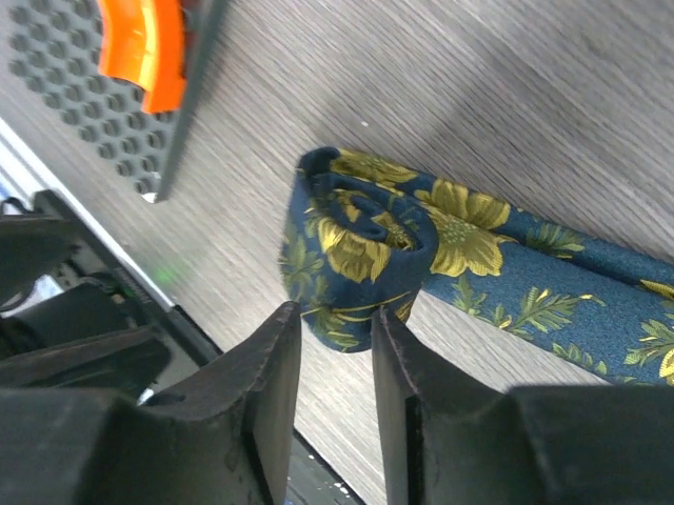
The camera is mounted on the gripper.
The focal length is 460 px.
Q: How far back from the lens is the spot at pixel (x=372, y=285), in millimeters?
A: Approx. 140 mm
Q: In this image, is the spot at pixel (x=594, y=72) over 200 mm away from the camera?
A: Nope
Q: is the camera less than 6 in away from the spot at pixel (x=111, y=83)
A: Nope
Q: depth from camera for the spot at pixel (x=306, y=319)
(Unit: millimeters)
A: Approx. 153 mm
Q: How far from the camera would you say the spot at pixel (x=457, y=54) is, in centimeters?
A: Approx. 16 cm
